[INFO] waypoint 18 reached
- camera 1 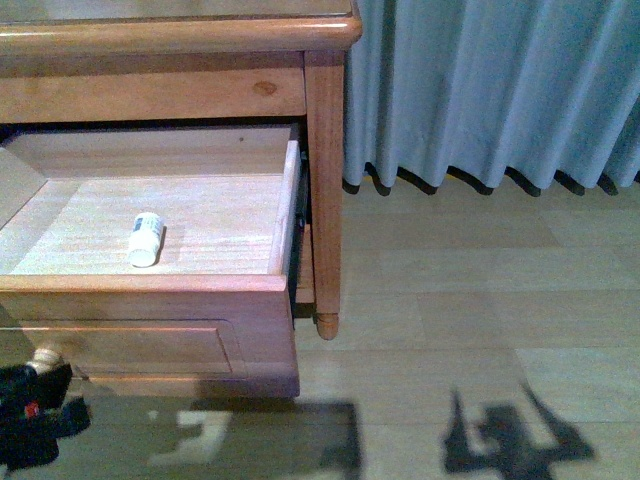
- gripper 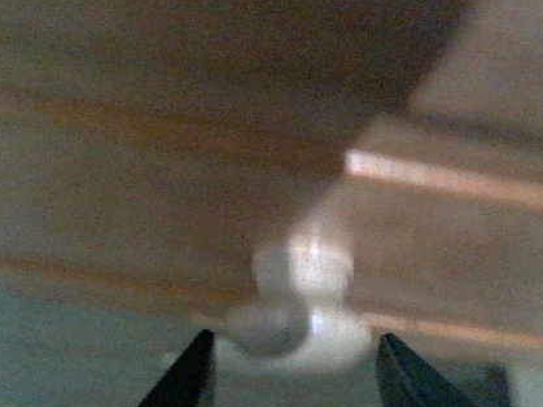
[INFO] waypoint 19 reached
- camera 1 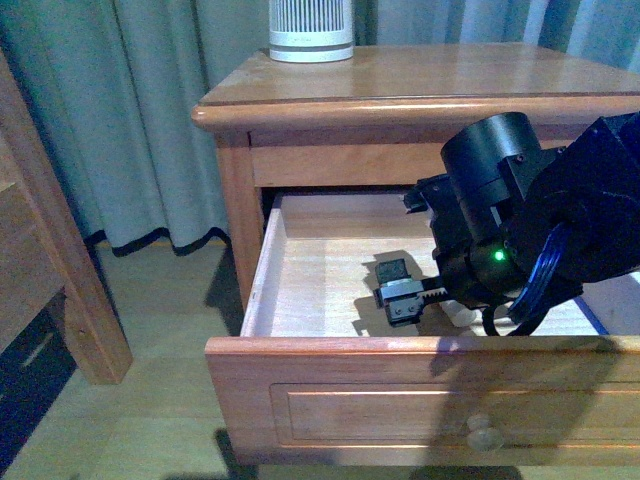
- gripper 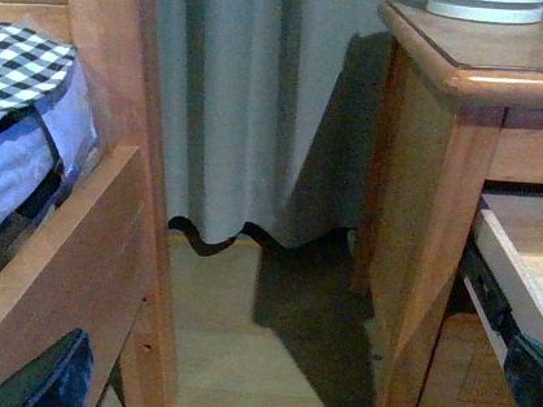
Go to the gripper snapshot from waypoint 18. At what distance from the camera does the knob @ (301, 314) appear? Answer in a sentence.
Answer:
It's about 9.1 centimetres away.
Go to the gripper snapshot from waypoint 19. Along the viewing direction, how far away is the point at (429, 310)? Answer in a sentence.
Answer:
The camera is 48.9 centimetres from the point at (429, 310).
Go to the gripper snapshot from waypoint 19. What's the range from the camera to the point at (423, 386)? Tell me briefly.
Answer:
Approximately 54.6 centimetres.
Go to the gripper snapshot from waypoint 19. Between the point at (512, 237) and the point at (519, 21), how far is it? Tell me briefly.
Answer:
Close to 28.9 centimetres.
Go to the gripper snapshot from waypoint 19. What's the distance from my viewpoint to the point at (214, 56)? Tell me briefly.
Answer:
83.4 centimetres or so.
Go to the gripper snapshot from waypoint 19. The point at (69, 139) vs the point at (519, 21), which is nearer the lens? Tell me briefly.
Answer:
Going with the point at (69, 139).
